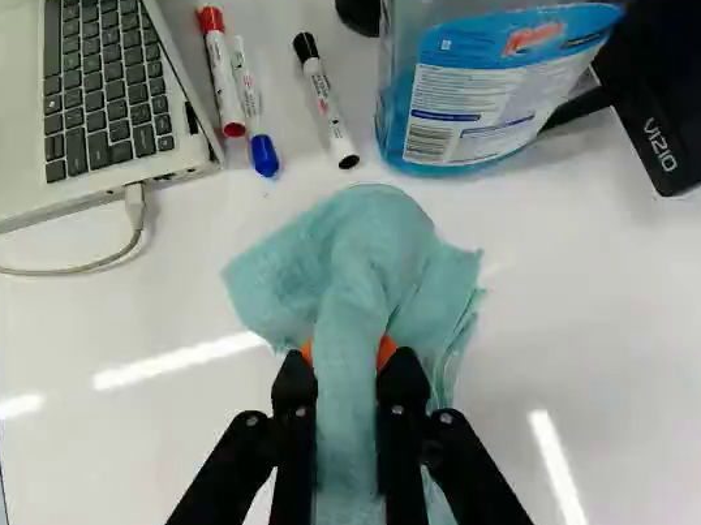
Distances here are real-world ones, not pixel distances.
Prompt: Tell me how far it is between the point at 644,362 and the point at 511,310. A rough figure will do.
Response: About 9cm.

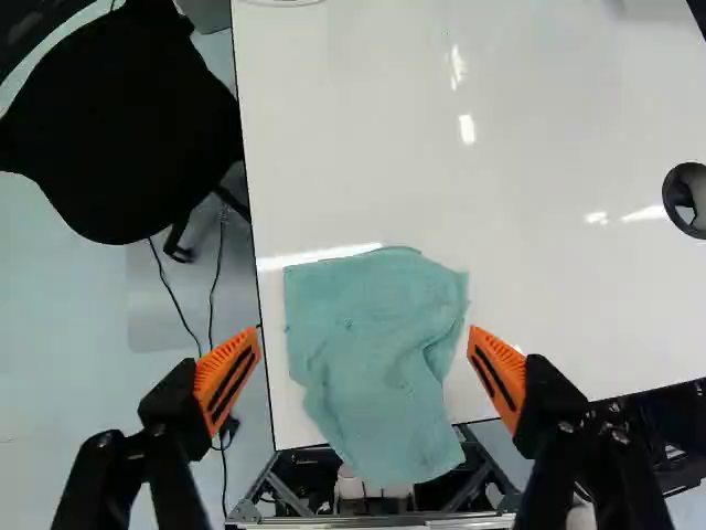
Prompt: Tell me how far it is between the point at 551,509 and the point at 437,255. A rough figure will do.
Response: About 23cm.

